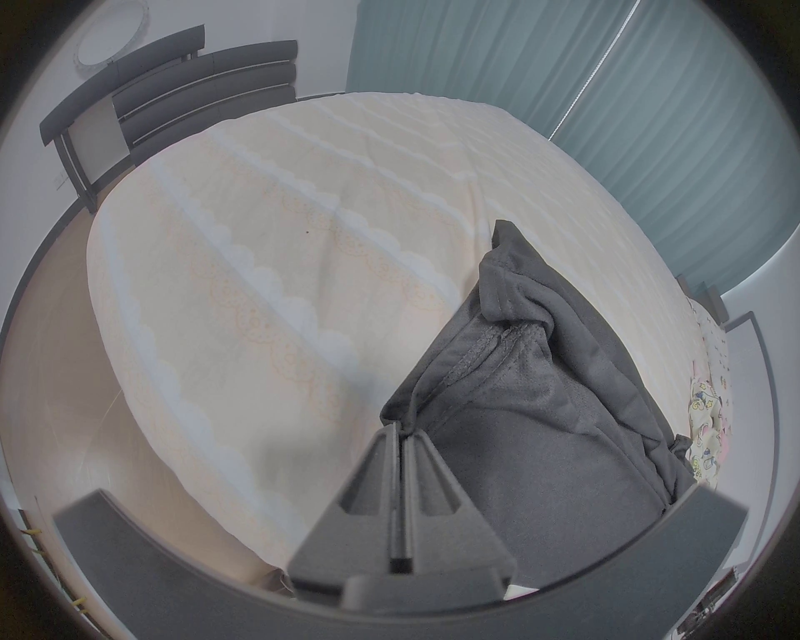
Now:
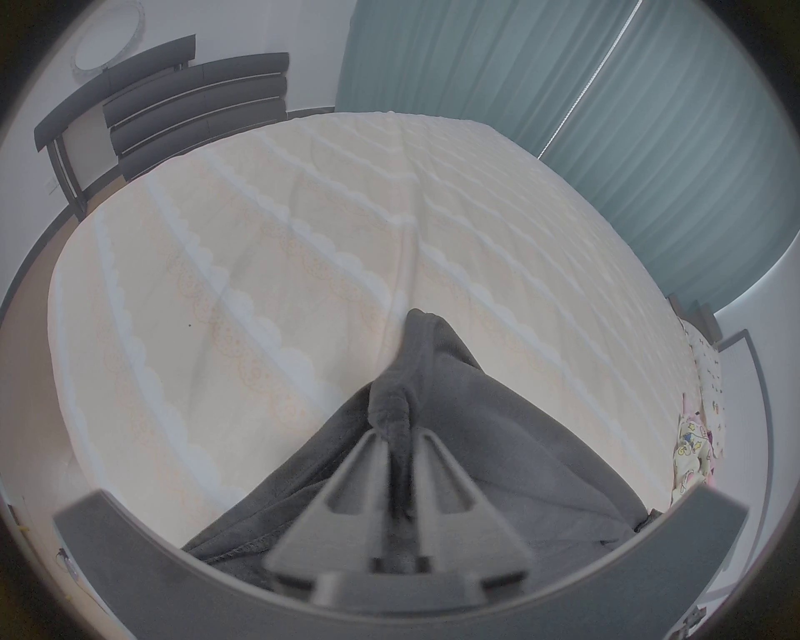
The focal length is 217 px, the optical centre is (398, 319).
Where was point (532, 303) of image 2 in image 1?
[568, 248]
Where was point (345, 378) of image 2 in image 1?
[457, 276]
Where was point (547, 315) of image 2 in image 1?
[580, 259]
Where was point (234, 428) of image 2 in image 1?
[371, 312]
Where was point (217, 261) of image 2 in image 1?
[320, 190]
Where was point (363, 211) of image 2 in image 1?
[431, 168]
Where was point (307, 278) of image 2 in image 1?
[407, 207]
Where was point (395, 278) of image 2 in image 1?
[472, 215]
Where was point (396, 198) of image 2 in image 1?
[453, 161]
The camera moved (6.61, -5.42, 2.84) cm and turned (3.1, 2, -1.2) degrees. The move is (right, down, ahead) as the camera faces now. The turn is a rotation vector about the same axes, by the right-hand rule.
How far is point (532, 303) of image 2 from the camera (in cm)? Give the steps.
Same point in image 1: (568, 248)
Lens distortion: too large to triangulate
Depth: about 20.0 cm
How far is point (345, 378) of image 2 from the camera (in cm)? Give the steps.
Same point in image 1: (457, 276)
Lens distortion: small
With the camera's turn undone = (457, 276) rotated by (-3.1, -2, 1.2) degrees = (449, 290)
Disparity in x = 449 - 345 = 104 px
Pixels from centre = 449 - 398 = 51 px
Depth = (focal length * move right - pixels from centre * move ahead) / disparity = (217 * 6.61 - 51 * 2.84) / 104 = (1434.37 - 144.84) / 104 = 1289.53 / 104 = 12.4 cm
